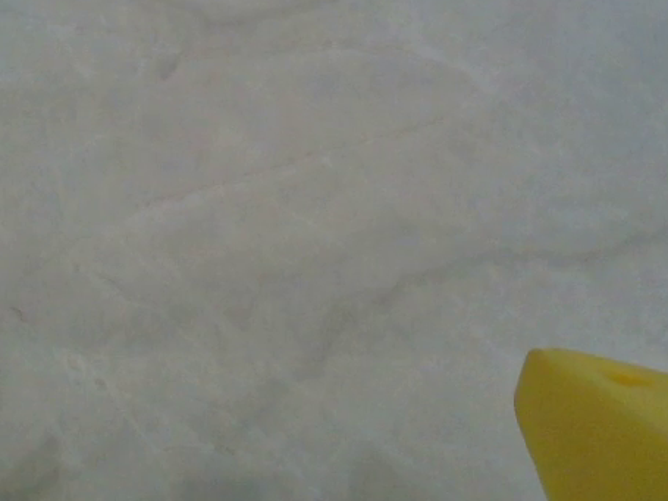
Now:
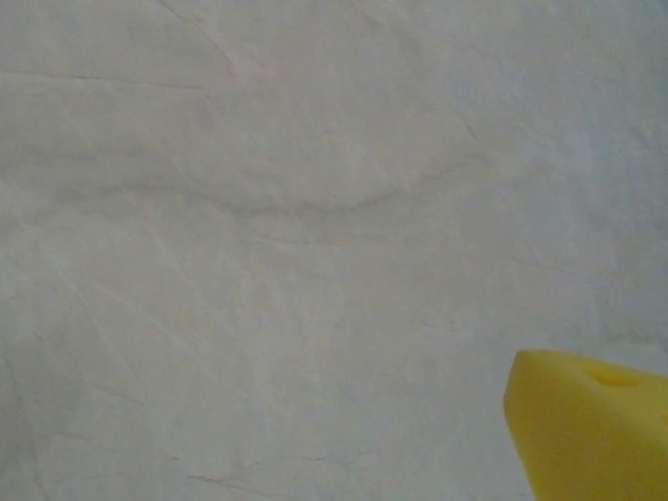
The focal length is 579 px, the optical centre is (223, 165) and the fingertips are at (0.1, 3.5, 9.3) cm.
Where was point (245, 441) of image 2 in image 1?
out of view
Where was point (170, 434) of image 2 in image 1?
out of view
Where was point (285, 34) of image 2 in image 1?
[513, 16]
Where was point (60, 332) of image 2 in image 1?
out of view
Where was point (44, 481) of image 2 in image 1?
out of view
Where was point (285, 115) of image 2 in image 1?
[572, 108]
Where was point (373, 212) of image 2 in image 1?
out of view
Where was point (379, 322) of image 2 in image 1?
out of view
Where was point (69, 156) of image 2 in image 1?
[317, 267]
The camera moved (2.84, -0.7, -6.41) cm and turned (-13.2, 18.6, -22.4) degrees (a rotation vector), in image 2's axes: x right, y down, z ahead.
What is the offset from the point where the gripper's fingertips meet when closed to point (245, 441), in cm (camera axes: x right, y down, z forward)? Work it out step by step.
Same point in image 1: out of view, so can't triangulate
Estimated depth ~ 22.5 cm
Right of the camera = (x - centre x) * depth / focal length = (245 - 223) * 22.5 / 579 = 0.9 cm
Down from the camera = (y - centre y) * depth / focal length = (441 - 165) * 22.5 / 579 = 10.7 cm
Offset = (right, down, depth) - fingertips = (0.9, 10.7, 22.5) - (0.1, 3.5, 9.3) = (0.8, 7.2, 13.2) cm
Between the fingers? no
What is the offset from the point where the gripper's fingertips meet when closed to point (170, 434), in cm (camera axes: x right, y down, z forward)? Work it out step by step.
Same point in image 1: out of view, so can't triangulate
Estimated depth ~ 21.2 cm
Right of the camera = (x - centre x) * depth / focal length = (170 - 223) * 21.2 / 579 = -1.9 cm
Down from the camera = (y - centre y) * depth / focal length = (434 - 165) * 21.2 / 579 = 9.8 cm
Offset = (right, down, depth) - fingertips = (-1.9, 9.8, 21.2) - (0.1, 3.5, 9.3) = (-2.0, 6.3, 11.9) cm
Between the fingers? no
